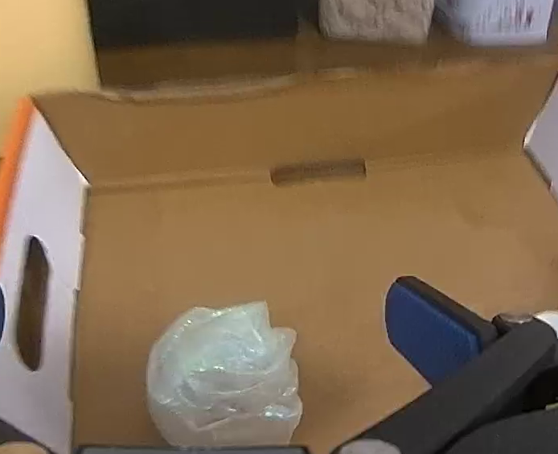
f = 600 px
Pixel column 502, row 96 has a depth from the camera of 35.7 cm.
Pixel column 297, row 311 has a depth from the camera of 29.9 cm.
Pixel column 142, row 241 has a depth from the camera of 32.4 cm.
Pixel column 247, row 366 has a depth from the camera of 21.1 cm.
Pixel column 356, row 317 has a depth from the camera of 29.8 cm.
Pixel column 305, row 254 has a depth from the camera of 32.5 cm.
